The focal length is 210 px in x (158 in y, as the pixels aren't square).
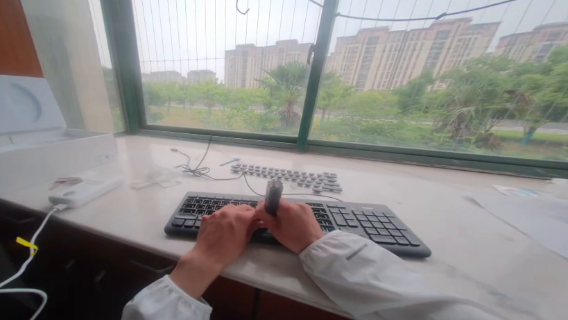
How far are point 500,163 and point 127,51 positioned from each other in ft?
5.37

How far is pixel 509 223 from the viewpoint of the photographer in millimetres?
550

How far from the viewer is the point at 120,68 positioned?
0.91m

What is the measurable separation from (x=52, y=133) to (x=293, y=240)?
90.3 centimetres

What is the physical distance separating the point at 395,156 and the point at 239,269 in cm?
85.4

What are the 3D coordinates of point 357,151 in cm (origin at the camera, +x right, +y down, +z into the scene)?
(28.1, -4.4, 96.3)

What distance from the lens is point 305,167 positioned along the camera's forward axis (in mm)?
761

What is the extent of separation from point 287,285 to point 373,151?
0.81m

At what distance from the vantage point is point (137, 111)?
1.05 metres

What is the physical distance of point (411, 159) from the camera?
96.9 cm

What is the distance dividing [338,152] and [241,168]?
17.62 inches

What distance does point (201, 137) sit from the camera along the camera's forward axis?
0.94 meters

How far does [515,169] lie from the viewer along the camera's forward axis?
94.6 centimetres

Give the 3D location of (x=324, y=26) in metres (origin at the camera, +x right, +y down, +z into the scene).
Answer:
(0.128, -0.591, 0.761)

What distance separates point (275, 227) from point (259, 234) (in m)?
0.06

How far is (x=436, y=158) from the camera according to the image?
95.0cm

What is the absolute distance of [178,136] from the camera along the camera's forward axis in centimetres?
95.1

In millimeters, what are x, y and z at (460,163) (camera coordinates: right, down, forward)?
(618, 16, 949)
